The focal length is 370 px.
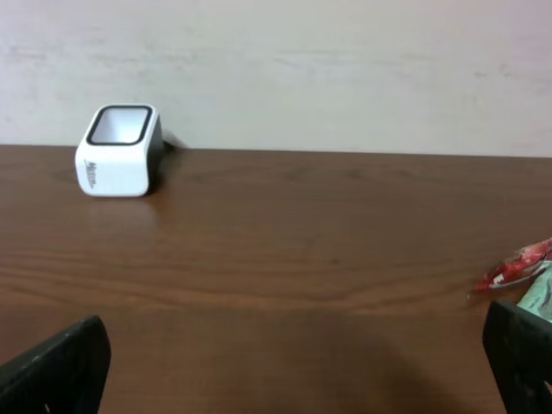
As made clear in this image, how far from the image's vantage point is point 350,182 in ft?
1.714

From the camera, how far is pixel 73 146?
2.062 feet

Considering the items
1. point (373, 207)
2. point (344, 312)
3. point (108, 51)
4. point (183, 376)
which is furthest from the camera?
point (108, 51)

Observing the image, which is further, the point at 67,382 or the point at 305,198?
the point at 305,198

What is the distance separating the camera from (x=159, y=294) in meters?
0.337

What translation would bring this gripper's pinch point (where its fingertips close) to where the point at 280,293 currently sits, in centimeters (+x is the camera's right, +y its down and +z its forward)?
(0.1, 4.4, 24.3)

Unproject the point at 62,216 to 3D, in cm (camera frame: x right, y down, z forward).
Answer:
(-25.2, 1.2, 44.6)

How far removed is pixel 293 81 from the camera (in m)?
0.552

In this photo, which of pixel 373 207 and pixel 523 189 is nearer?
pixel 373 207

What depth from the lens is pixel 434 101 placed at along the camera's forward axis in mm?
554

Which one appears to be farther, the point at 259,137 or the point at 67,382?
the point at 259,137

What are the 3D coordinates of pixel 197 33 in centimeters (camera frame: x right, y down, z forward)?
(-11.1, -24.5, 52.8)

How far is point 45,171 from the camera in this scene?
548 millimetres

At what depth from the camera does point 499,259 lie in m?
0.379

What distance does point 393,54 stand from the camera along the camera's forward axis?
1.718 feet

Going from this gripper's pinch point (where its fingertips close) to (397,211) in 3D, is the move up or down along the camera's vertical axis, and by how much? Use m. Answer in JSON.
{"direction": "up", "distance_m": 0.029}

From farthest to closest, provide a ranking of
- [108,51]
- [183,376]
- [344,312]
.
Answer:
[108,51]
[344,312]
[183,376]

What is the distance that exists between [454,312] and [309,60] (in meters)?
0.388

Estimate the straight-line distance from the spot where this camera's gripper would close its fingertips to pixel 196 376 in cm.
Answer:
20.3

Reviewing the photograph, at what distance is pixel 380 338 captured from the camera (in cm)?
29.5

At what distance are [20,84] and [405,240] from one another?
0.611 m

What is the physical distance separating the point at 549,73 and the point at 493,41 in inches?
3.91

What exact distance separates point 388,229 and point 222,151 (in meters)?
0.309

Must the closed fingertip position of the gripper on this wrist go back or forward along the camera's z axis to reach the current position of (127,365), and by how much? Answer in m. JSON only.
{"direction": "forward", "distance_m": 0.181}

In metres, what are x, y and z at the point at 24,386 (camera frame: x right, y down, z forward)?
(-0.045, 0.032, 0.068)

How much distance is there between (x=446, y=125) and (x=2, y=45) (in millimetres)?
678
